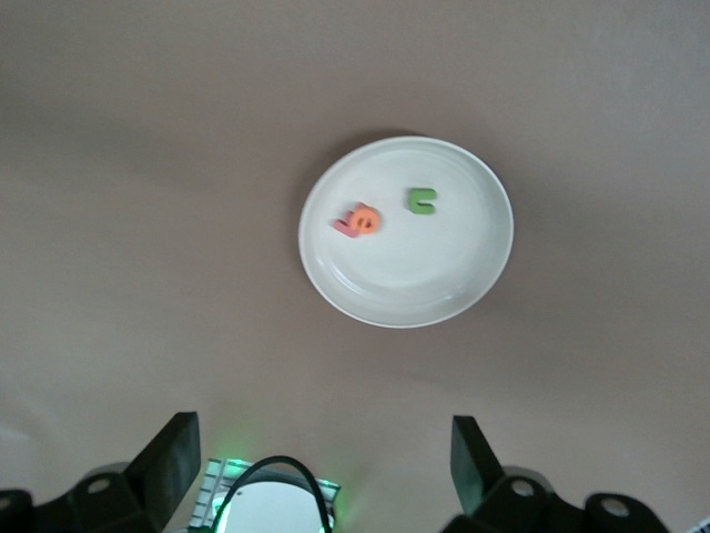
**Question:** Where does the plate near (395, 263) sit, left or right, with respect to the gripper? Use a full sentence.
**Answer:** Relative to the gripper, the plate is on the right.

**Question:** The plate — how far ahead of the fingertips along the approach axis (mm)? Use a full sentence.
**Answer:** Along the gripper's pointing direction, the plate lies ahead of the fingertips by 280 mm.

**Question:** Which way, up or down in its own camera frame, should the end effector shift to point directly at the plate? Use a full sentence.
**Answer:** The gripper, to aim squarely at the plate, must move in the image up.

